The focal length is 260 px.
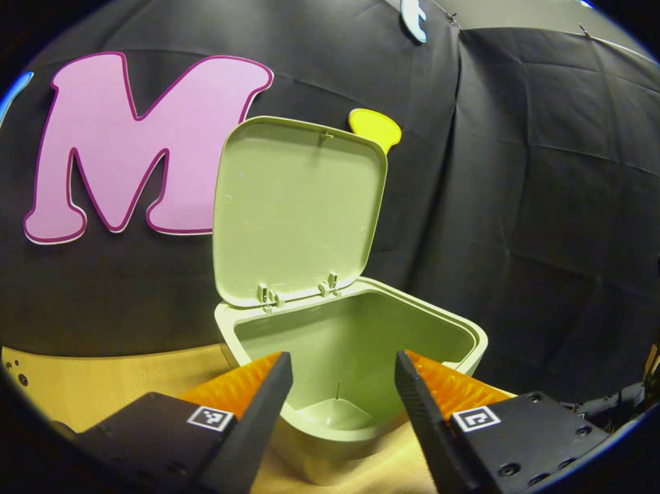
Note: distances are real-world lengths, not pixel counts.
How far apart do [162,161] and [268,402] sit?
346 millimetres

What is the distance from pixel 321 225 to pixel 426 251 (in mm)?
604

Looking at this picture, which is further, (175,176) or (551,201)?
(551,201)

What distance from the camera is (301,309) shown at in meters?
0.267

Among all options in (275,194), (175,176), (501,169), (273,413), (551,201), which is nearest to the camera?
(273,413)

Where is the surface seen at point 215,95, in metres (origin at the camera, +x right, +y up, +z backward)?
(-0.164, 0.242, -0.274)

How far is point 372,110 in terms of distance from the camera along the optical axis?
0.448 metres

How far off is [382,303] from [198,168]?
1.045 feet

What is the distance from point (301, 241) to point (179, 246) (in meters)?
0.223

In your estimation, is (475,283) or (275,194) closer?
(275,194)

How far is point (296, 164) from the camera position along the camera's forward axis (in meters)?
0.219

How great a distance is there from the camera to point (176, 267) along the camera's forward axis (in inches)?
13.79

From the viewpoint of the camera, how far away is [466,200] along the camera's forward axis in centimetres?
66.6

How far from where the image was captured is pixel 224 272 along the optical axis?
21.0 centimetres

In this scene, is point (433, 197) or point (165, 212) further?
point (433, 197)

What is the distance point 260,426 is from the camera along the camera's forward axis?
73mm

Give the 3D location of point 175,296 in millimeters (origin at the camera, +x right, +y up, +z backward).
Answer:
(-259, -95, -366)

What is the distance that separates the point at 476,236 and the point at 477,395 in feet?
2.285

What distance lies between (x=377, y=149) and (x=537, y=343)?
75.0cm

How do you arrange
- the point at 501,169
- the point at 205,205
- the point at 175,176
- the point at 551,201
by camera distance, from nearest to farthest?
1. the point at 175,176
2. the point at 205,205
3. the point at 551,201
4. the point at 501,169

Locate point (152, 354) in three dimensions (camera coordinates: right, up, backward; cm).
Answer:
(-37.3, -25.5, -39.4)

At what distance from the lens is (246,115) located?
0.317 metres

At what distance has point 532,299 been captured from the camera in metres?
0.537
